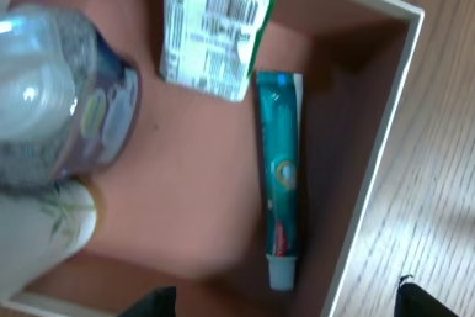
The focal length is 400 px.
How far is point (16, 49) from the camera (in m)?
0.133
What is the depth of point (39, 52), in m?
0.146
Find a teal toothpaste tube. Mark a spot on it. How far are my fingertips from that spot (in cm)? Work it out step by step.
Where the fingertips would meet: at (273, 305), depth ≈ 9.5 cm
Teal toothpaste tube: at (278, 84), depth ≈ 27.2 cm
Forward = object depth − fingertip depth = 27.2 − 9.5 = 17.7 cm
Right of the fingertips ≈ 0.2 cm
Down from the fingertips ≈ -8.7 cm
Distance = √(forward² + right² + down²) = √(17.7² + 0.2² + (-8.7)²) = 19.7 cm
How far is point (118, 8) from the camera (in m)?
0.266
